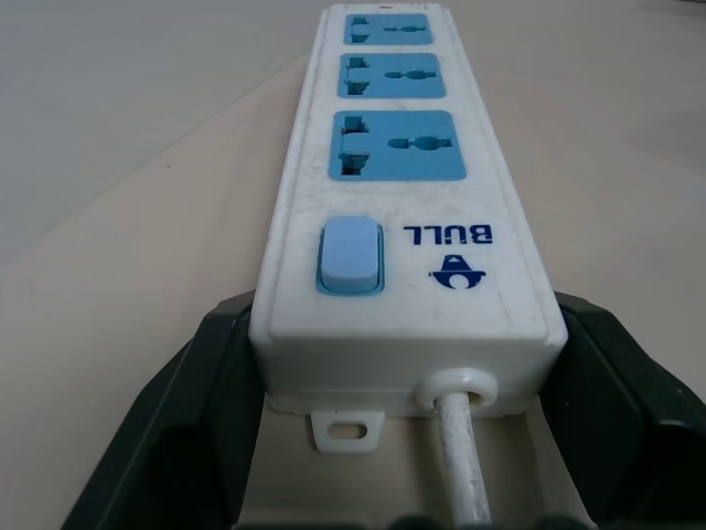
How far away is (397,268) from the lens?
81mm

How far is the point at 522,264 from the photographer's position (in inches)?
3.17

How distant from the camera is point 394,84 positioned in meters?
0.13

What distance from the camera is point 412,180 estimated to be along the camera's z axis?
0.323ft

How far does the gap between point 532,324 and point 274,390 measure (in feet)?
0.16

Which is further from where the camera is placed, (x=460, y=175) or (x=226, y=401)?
(x=460, y=175)

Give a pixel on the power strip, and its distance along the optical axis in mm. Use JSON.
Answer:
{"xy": [404, 188], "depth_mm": 97}

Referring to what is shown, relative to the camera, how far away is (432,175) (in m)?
0.10

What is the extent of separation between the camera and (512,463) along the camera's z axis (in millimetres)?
88

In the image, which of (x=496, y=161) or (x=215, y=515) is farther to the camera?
(x=496, y=161)

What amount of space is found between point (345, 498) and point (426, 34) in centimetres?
15.2

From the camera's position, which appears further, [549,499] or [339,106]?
[339,106]

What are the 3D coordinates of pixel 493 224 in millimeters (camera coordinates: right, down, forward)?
(29, -9, 88)

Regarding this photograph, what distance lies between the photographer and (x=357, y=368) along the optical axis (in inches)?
3.06

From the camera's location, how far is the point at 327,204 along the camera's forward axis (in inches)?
3.70

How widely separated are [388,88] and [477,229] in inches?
2.49

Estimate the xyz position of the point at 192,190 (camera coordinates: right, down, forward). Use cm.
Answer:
(-6.0, -2.9, 16.3)

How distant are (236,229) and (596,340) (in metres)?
0.11
